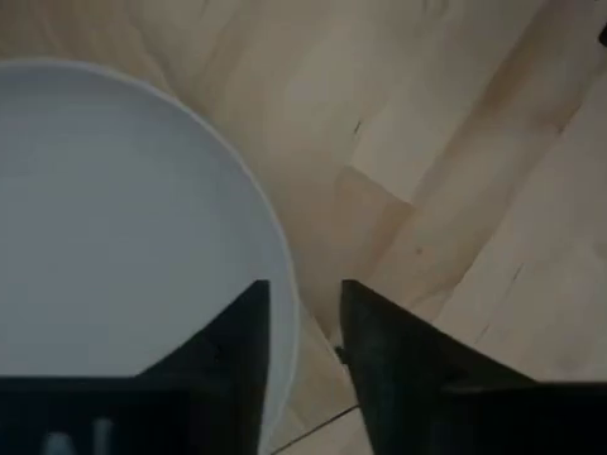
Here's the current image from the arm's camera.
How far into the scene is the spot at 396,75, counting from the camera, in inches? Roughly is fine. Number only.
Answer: 9
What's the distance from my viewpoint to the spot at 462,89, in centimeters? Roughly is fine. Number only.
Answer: 23
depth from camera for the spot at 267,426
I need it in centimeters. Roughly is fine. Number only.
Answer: 19
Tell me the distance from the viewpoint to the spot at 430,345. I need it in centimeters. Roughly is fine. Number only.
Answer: 7
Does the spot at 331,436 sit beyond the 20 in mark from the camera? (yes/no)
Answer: no
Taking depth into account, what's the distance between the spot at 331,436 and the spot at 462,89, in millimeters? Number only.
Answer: 211
